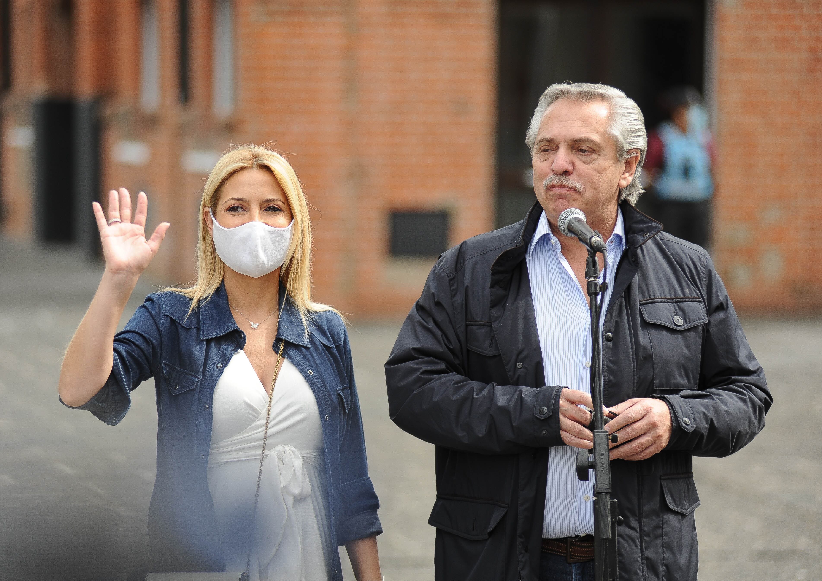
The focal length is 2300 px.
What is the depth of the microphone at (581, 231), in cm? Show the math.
Edges: (563, 211), (605, 253)
Actual size across the view ≈ 15.2 cm
Size in pixels = √((605 - 563)² + (253 - 211)²) = 59 px
Depth = focal length · actual size / size in pixels = 2300 · 15.2 / 59 = 592.5 cm
